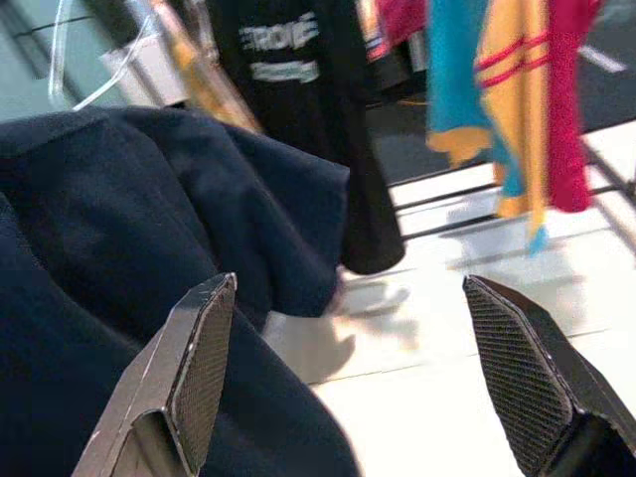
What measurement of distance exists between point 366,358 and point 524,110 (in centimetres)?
58.3

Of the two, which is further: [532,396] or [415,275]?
[415,275]

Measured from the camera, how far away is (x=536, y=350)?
0.256 feet

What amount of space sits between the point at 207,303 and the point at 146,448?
0.031 metres

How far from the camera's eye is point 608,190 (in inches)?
39.97

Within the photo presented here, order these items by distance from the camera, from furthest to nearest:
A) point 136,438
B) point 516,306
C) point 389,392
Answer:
point 389,392
point 516,306
point 136,438

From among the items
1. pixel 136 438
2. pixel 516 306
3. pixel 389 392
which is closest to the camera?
pixel 136 438

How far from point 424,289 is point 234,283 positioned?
2.908 ft

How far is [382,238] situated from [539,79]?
1.570 feet

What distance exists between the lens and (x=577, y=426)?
6.7 cm

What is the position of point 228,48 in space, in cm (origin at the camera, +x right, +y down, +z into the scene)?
(-16.4, -33.4, 72.2)

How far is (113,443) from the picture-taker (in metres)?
0.062

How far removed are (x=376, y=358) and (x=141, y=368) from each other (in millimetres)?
845

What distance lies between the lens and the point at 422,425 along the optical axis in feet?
2.482

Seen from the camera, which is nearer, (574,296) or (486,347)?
(486,347)

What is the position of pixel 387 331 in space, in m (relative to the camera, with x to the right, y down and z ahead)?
(0.152, 0.219, 0.905)

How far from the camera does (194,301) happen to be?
0.094 meters

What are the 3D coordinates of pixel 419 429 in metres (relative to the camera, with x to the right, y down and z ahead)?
(0.188, 0.367, 0.753)

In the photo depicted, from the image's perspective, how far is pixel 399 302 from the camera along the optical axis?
0.945m

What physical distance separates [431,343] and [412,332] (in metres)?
0.047

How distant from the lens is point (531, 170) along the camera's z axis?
0.553 m

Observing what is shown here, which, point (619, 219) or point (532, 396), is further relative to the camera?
point (619, 219)

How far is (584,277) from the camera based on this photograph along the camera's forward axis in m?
0.860
